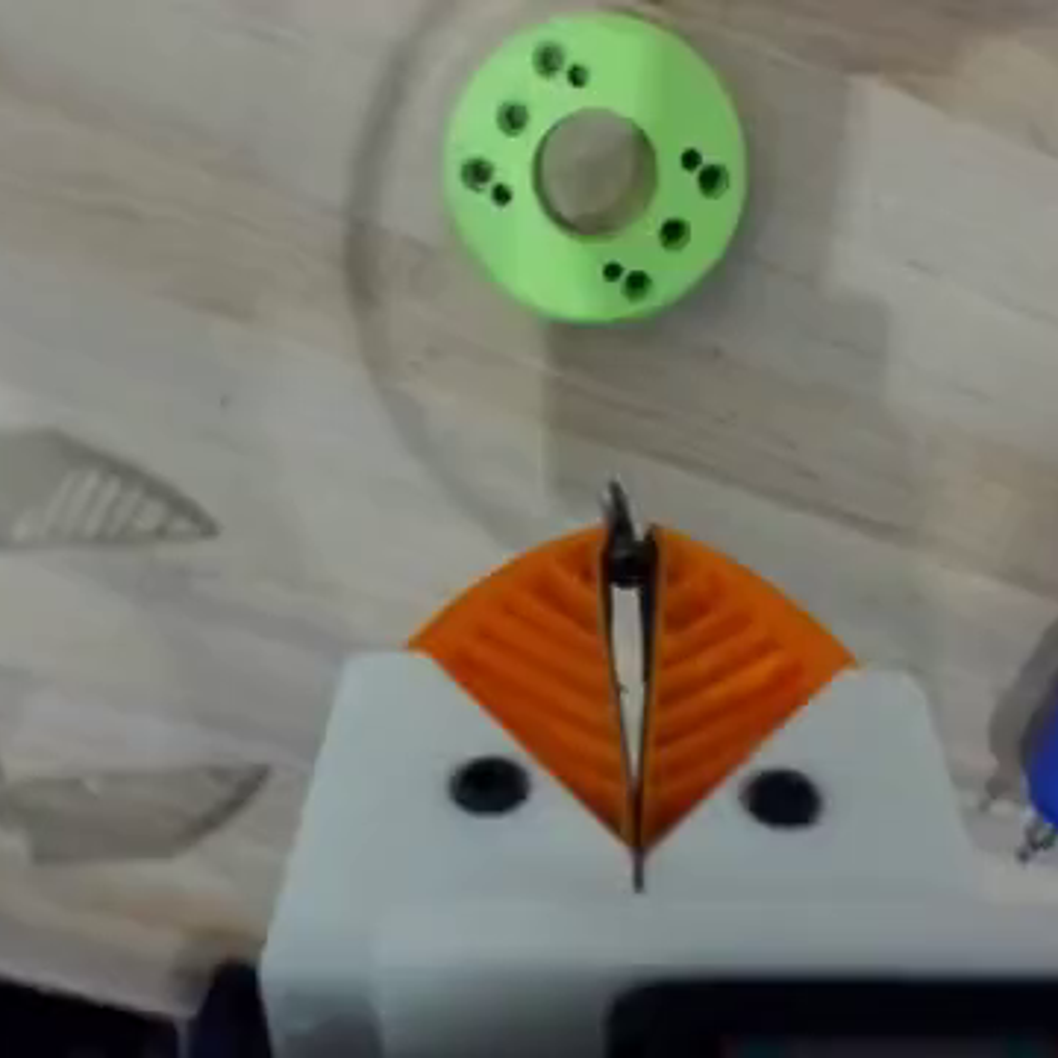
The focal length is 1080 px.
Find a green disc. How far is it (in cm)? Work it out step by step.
Location: (592, 60)
Edges: (489, 61), (703, 275)
Size in the image = √((703 - 489)² + (275 - 61)²) = 303 px
Actual size ≈ 8.7 cm
Distance = focal length × actual size / size in the image = 1080 × 8.7 / 303 = 31.0 cm
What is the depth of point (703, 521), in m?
0.382
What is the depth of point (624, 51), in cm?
30.3
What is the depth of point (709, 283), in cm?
34.9
